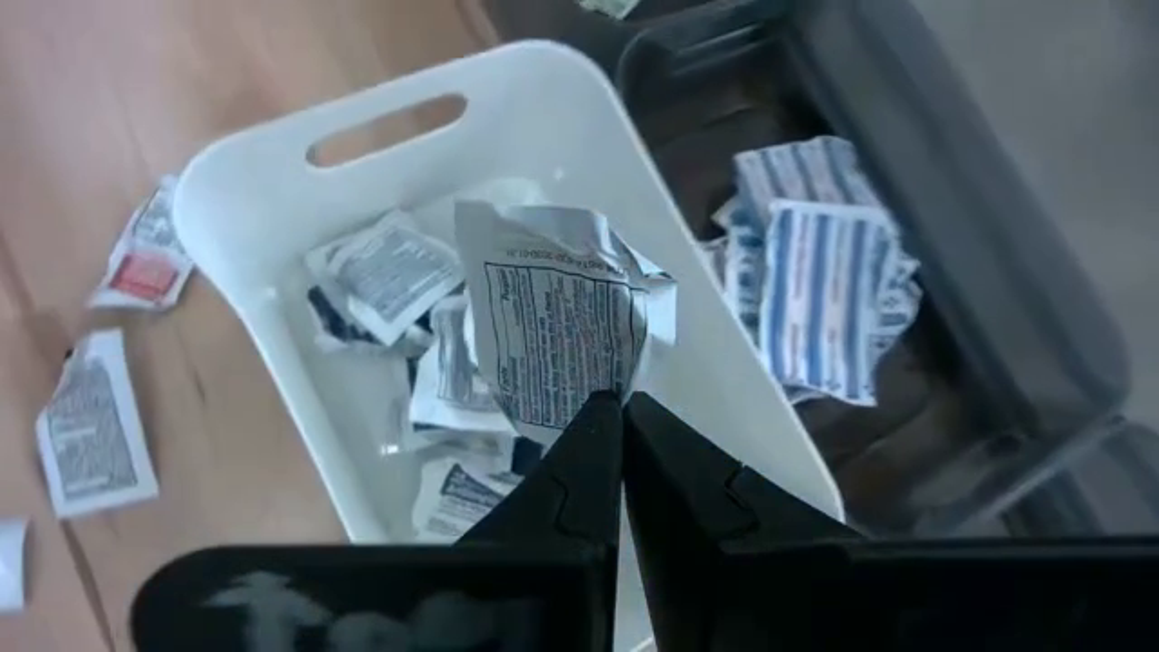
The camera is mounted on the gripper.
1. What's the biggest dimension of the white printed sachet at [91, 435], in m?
0.057 m
